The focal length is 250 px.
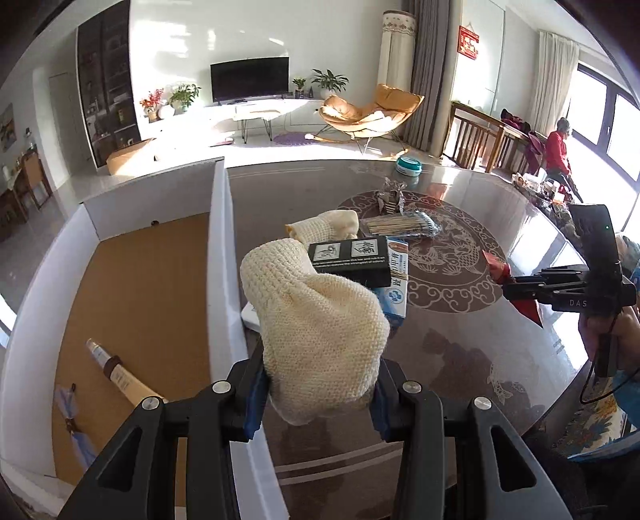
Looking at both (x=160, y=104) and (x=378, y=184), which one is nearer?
(x=378, y=184)

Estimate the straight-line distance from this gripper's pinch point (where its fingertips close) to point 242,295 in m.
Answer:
0.20

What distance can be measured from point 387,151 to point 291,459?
8.648 feet

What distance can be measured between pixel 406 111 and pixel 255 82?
67.58 inches

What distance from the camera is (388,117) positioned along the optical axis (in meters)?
1.57

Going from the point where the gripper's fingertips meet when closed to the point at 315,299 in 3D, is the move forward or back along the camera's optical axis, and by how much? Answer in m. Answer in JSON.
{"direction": "back", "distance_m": 0.030}

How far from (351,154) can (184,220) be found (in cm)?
206.8

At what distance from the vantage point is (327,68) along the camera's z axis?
6.982 ft

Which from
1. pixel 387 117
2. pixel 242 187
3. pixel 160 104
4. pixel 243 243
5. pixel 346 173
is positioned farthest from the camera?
pixel 160 104

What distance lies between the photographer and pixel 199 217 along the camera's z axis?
0.41 m

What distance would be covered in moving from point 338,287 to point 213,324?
100mm

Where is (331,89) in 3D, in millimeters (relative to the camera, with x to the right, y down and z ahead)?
(211, -2243, 2310)

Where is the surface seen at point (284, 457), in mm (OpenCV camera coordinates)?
(-26, 164, 179)

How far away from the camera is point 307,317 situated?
9.7cm

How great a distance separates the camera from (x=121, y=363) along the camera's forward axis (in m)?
0.21

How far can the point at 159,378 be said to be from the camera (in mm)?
215

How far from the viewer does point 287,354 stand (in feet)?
0.30

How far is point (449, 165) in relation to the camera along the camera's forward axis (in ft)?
7.07

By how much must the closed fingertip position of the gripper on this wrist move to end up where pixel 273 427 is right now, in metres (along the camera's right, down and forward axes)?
(-0.037, 0.107, 0.068)

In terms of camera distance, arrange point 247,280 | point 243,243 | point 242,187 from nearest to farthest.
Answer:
point 247,280, point 243,243, point 242,187

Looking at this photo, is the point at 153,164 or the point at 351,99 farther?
the point at 351,99

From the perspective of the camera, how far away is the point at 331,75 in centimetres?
219.0

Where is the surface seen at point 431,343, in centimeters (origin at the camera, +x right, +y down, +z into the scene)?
(14.2, 7.9, 26.5)

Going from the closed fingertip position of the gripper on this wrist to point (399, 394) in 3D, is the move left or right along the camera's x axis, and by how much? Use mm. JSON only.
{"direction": "right", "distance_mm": 30}

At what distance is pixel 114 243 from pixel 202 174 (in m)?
0.23

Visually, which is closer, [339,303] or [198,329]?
[339,303]

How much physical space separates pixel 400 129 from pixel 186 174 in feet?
9.84
